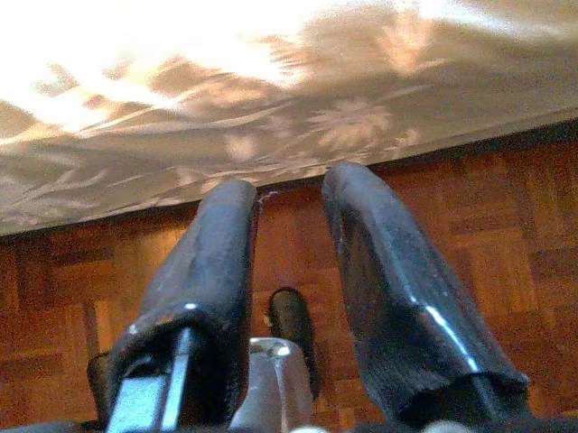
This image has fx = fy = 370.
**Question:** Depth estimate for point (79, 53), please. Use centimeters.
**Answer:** The depth is 28.5 cm.

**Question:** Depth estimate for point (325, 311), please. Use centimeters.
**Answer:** The depth is 69.0 cm.

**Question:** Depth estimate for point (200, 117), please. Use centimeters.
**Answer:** The depth is 32.1 cm.

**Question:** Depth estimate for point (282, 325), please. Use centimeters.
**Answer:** The depth is 67.4 cm.

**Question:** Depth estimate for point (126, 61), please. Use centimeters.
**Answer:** The depth is 28.4 cm.

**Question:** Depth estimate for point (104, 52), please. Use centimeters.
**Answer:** The depth is 28.3 cm.

